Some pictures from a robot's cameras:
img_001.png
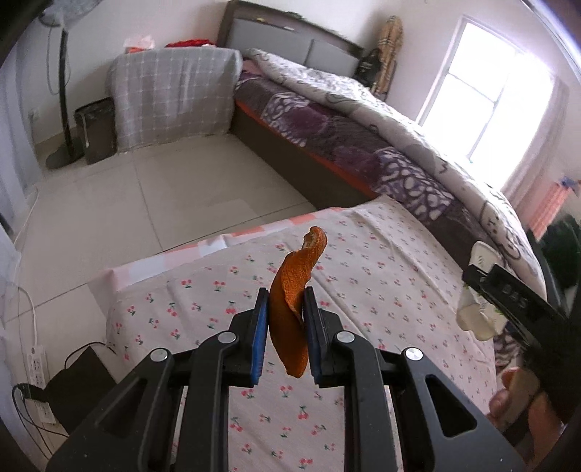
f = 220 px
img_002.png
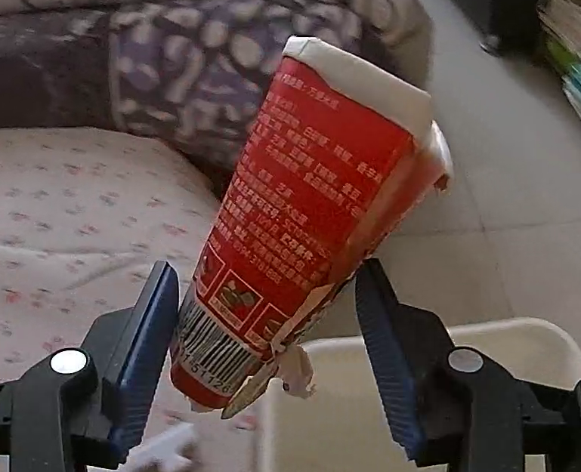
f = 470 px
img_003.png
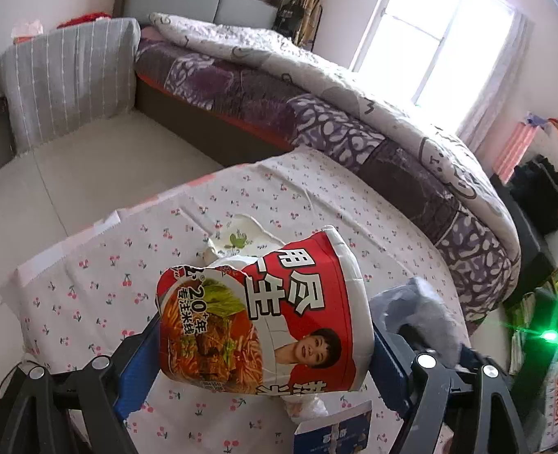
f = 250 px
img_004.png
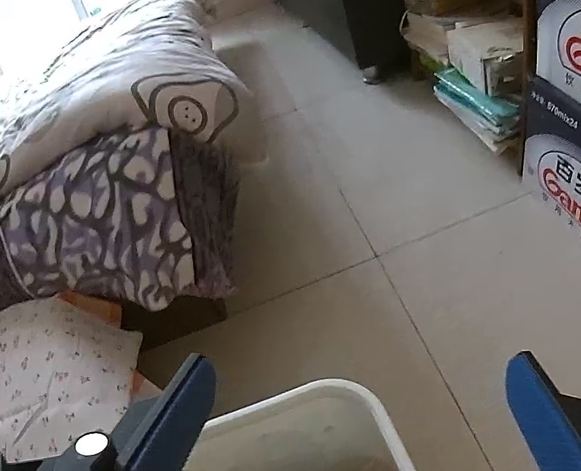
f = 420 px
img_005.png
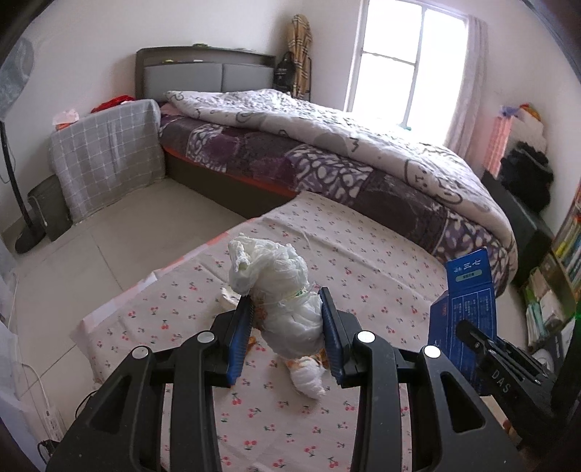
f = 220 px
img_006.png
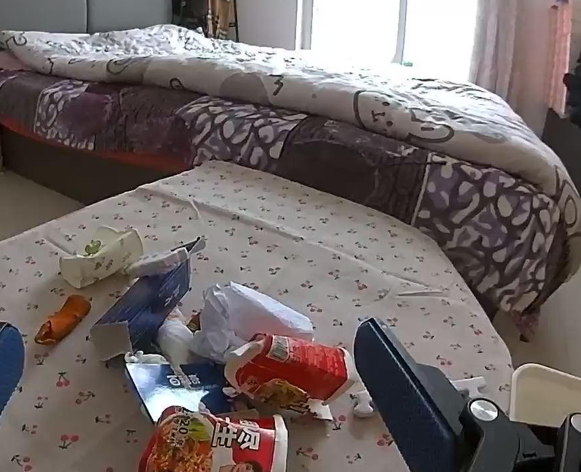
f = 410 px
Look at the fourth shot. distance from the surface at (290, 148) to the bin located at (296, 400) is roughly 778 mm
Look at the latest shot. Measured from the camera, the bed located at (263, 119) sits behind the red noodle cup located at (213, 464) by 581 mm.
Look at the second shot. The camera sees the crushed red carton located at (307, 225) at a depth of 98 mm.
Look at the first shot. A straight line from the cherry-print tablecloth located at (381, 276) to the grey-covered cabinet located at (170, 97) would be 1146 mm long.
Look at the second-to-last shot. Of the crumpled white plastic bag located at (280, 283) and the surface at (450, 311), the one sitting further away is the surface at (450, 311).
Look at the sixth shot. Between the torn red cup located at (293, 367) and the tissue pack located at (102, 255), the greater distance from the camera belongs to the tissue pack.
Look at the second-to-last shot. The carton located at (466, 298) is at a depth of 170 mm.
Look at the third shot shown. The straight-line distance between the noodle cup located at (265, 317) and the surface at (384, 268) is 365 mm.
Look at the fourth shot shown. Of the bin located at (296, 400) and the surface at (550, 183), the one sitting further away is the surface at (550, 183).
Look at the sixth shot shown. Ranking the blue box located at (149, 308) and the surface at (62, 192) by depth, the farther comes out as the surface at (62, 192).
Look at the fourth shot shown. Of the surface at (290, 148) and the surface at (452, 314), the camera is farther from the surface at (290, 148).
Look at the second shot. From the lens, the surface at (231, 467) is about 250 mm away.
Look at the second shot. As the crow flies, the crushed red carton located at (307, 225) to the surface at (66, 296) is 297 mm.
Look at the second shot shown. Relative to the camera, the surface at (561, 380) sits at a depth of 291 mm.
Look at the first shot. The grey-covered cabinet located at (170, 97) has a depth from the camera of 819 mm.
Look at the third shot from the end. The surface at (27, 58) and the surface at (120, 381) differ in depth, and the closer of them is the surface at (120, 381).
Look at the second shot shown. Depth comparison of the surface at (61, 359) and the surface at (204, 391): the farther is the surface at (204, 391).
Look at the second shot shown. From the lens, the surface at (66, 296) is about 331 mm away.
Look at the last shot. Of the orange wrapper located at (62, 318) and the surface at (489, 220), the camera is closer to the orange wrapper located at (62, 318).
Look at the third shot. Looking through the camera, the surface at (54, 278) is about 215 mm away.
